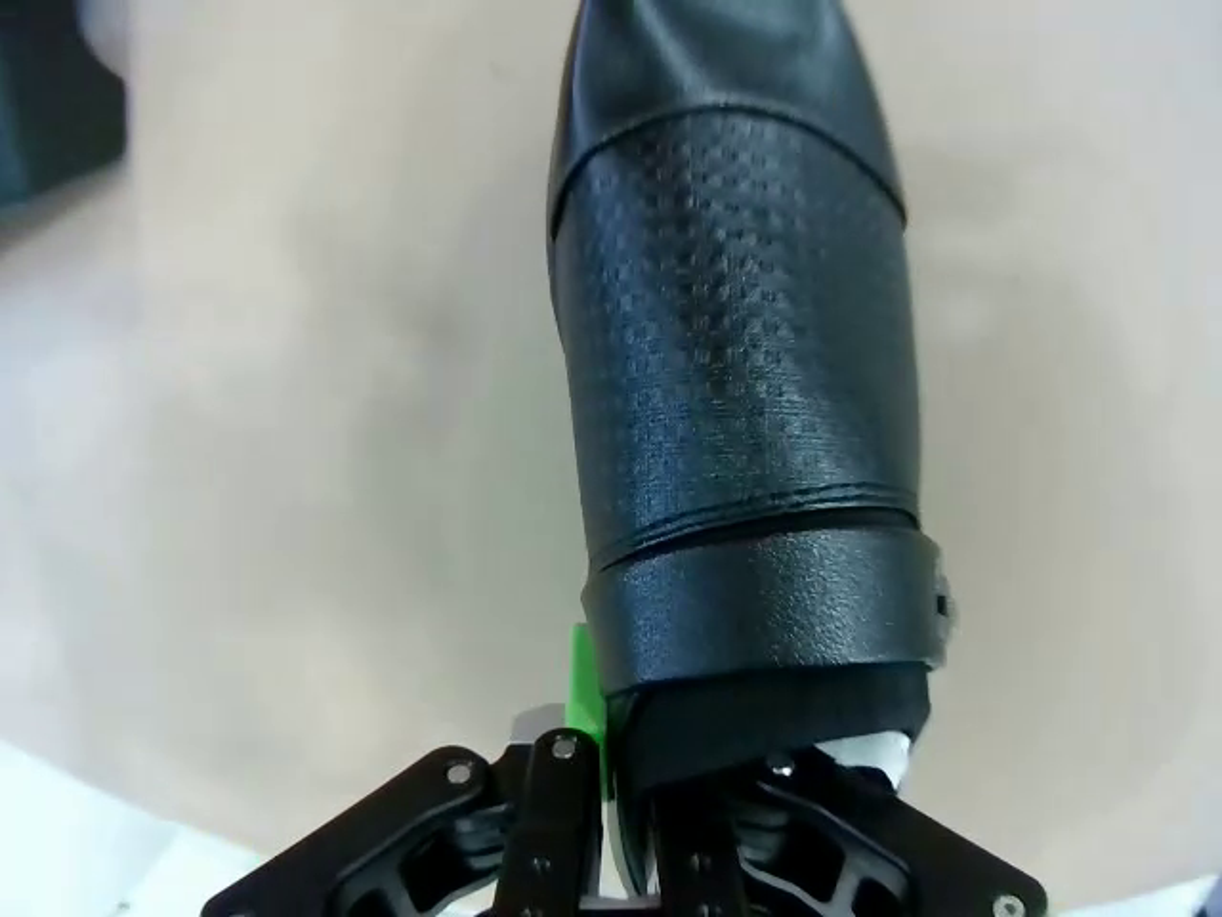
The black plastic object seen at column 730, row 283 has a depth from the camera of 10.7 centimeters.
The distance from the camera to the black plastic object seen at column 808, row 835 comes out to 8.8 centimeters.
